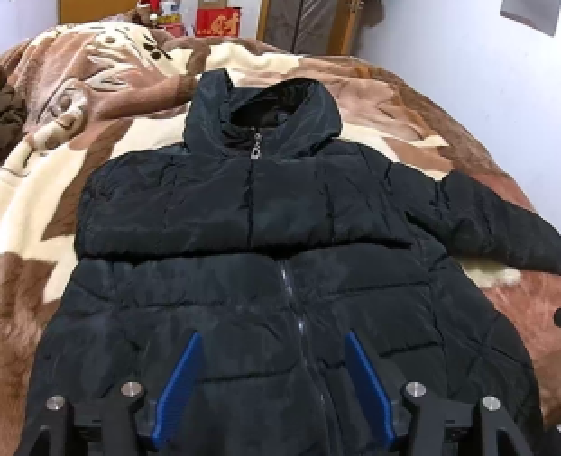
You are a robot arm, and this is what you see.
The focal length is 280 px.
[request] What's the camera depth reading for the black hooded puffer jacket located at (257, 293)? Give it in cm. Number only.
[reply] 25.4
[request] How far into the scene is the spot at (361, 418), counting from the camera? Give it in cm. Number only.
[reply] 17.0
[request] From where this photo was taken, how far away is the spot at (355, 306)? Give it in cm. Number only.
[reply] 25.0
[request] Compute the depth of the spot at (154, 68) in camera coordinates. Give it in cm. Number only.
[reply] 61.6
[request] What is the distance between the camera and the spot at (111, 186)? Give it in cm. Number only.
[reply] 29.1
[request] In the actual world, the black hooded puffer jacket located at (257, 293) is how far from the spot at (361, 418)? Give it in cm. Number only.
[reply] 14.6
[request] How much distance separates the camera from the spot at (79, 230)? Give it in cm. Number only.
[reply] 25.5
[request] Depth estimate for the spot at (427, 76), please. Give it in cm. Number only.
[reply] 151.6
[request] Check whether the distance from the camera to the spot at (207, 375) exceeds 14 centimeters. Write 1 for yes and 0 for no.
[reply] 1
